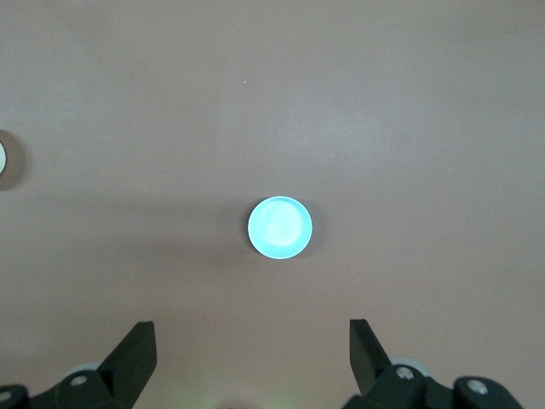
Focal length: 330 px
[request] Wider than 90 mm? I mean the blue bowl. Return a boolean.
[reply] true
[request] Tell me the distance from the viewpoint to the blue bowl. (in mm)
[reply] 651
